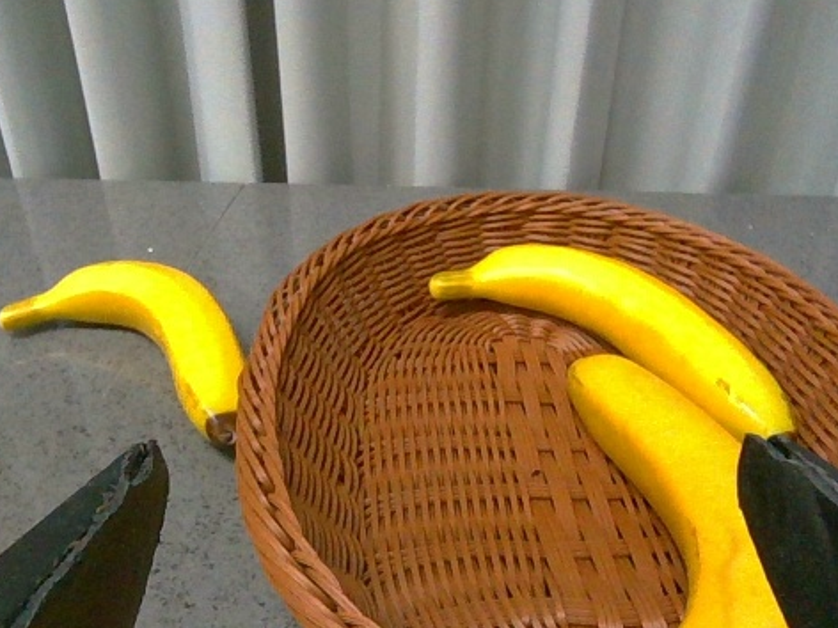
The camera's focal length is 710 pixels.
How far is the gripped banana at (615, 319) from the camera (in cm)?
35.2
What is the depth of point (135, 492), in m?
0.09
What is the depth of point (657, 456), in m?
0.27
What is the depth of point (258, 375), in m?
0.28
